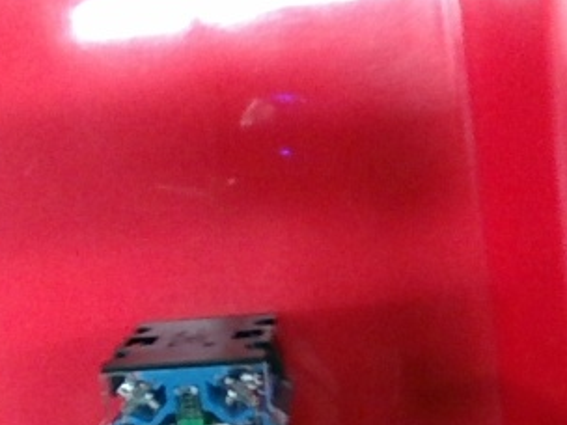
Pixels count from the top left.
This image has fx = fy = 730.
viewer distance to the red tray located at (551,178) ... 133 mm
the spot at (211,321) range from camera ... 156 mm
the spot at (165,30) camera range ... 150 mm
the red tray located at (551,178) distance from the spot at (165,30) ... 81 mm
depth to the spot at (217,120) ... 153 mm
